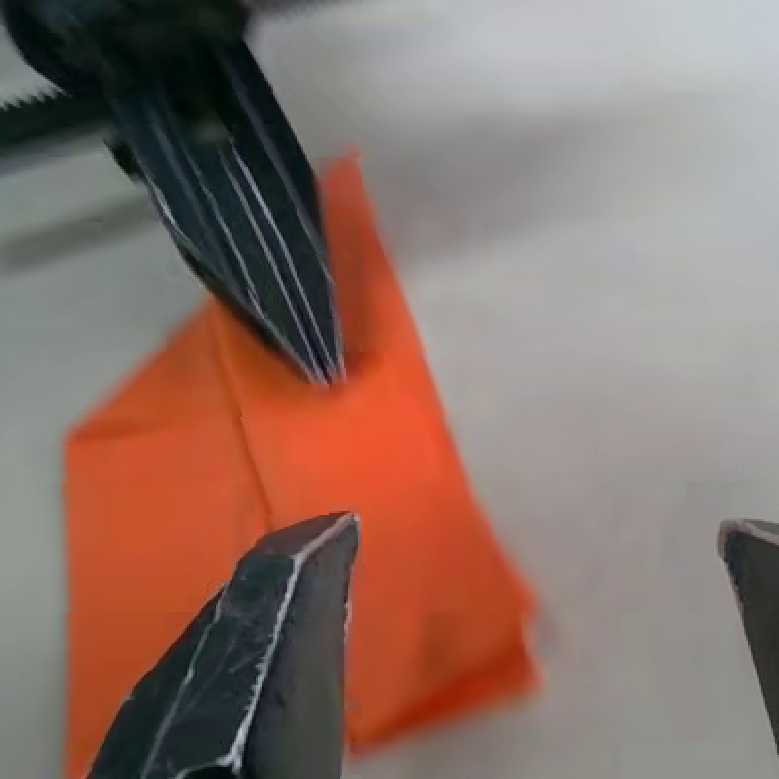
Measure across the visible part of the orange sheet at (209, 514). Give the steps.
True size ≈ 7.2 cm
Opposite edges: (70, 570), (444, 421)
Size in the image = √((444 − 70)² + (570 − 421)²) = 403 px
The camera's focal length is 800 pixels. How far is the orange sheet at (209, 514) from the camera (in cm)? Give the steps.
Distance = focal length × true size / size in the image = 800 × 7.2 / 403 = 14.3 cm
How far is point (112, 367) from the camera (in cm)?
16.4
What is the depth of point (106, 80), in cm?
14.8
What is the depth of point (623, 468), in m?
0.147
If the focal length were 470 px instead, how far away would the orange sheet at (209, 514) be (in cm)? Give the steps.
Distance = focal length × true size / size in the image = 470 × 7.2 / 403 = 8.4 cm
